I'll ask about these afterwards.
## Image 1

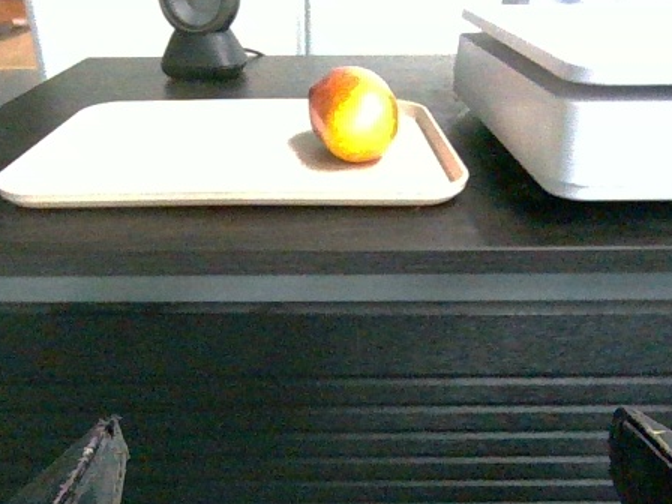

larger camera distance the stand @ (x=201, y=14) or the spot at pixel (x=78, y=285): The stand @ (x=201, y=14).
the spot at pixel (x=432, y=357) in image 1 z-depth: 349 mm.
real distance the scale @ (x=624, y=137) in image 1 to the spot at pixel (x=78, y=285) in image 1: 308 mm.
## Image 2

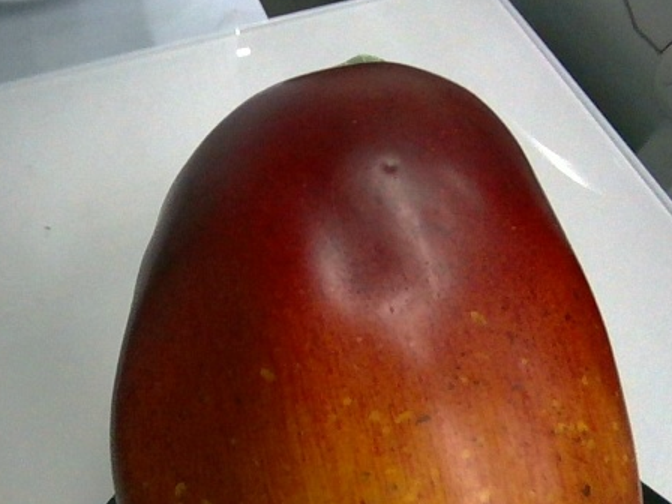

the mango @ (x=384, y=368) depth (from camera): 62 mm.
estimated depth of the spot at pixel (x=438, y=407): 61 mm.
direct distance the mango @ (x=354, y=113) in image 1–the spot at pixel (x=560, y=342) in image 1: 197 mm.
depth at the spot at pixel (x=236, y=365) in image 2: 63 mm.
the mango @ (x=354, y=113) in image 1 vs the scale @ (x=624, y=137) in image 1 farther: The mango.
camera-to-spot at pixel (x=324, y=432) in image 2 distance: 60 mm.
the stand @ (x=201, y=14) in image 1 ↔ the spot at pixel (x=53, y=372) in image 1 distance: 479 mm.
